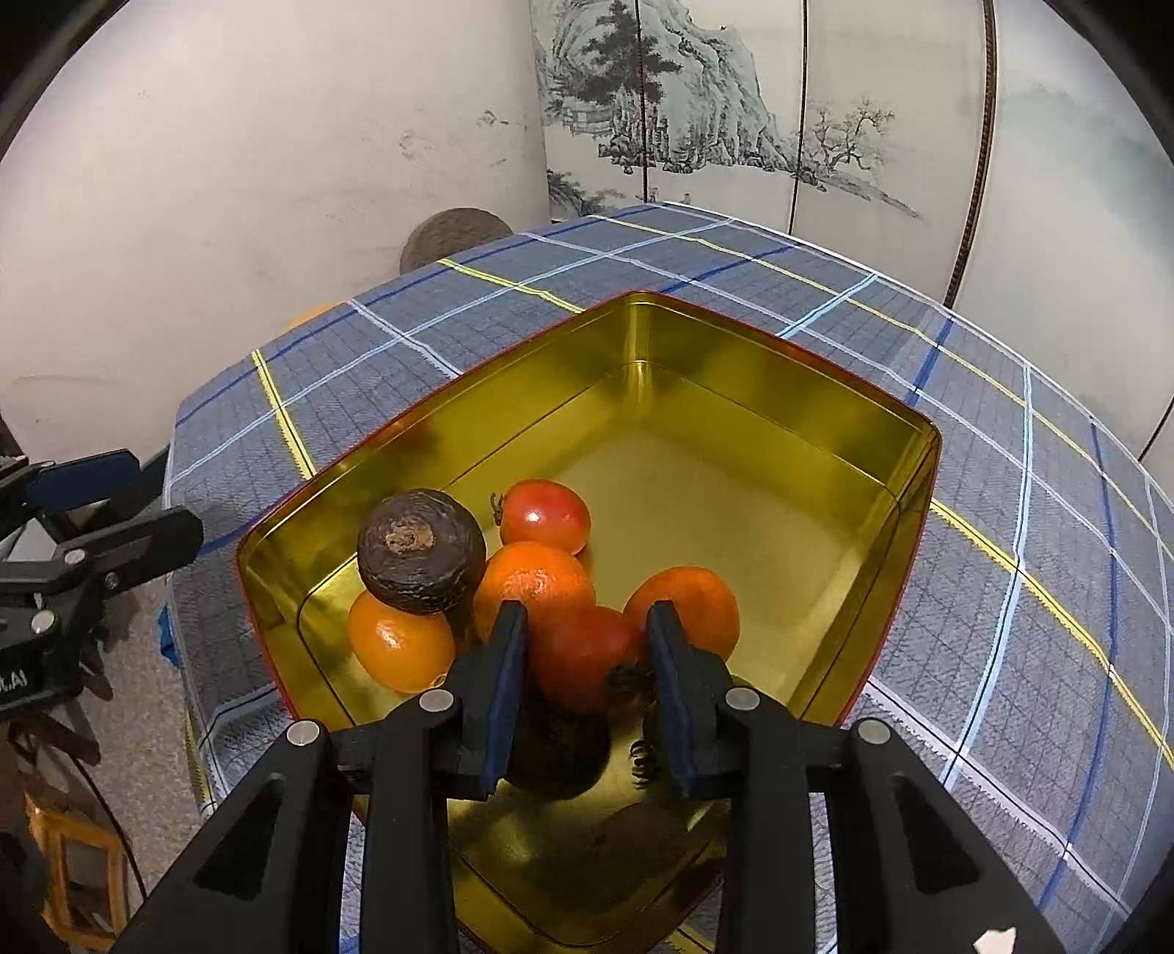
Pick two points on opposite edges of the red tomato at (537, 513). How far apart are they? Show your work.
Actual size ~ 3.4 cm
Edges: (499, 508), (590, 521)
Apparent size = sqrt((590 - 499)**2 + (521 - 508)**2) = 92 px
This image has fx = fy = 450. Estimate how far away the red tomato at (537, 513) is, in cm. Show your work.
Distance = focal length * actual size / apparent size = 450 * 3.4 / 92 = 16.6 cm
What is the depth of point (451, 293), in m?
0.363
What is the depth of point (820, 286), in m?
0.354
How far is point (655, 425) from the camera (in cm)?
22.5
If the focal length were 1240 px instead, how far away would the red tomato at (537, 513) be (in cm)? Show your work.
Distance = focal length * actual size / apparent size = 1240 * 3.4 / 92 = 45.8 cm
